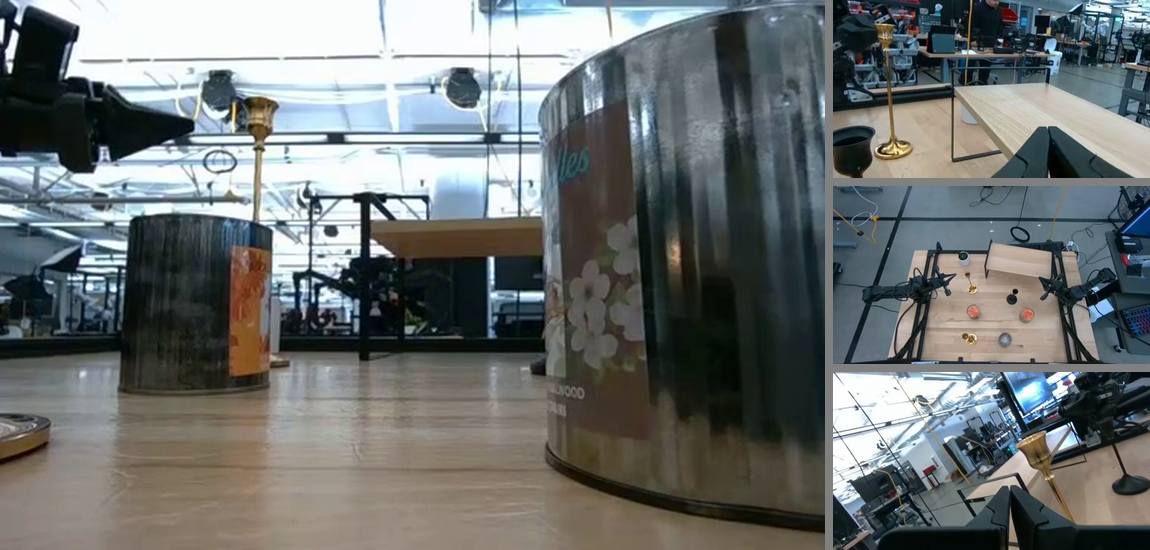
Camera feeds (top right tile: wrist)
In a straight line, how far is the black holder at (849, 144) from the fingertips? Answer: 16.1 centimetres
